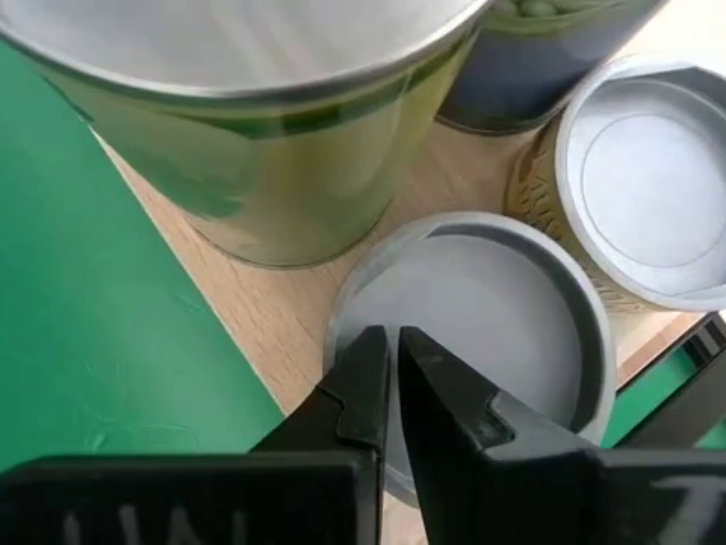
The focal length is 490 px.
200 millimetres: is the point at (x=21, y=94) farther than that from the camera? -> yes
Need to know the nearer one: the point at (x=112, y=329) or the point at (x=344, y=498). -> The nearer one is the point at (x=344, y=498).
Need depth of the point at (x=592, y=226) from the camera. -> 119 millimetres.
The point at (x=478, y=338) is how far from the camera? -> Close to 117 millimetres.
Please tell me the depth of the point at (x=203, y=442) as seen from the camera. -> Looks like 260 millimetres.
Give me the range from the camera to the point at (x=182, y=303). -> I'd say 272 millimetres.
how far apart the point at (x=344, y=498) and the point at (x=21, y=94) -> Best guess: 340 millimetres.
